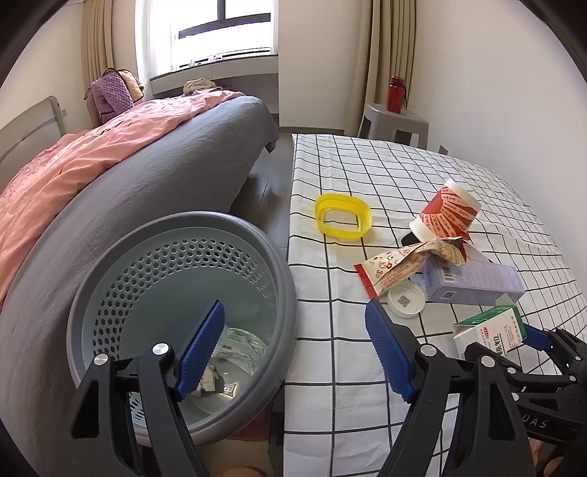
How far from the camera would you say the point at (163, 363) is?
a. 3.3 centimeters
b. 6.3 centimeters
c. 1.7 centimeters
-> b. 6.3 centimeters
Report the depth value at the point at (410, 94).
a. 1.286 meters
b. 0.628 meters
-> a. 1.286 meters
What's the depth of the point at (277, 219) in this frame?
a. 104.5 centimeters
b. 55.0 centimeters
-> a. 104.5 centimeters
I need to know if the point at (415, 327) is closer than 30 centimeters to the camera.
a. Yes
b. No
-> a. Yes
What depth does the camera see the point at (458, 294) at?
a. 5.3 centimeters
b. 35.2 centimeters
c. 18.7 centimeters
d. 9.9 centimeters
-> c. 18.7 centimeters
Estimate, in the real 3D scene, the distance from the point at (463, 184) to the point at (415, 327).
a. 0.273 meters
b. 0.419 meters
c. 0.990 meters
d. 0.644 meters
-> b. 0.419 meters
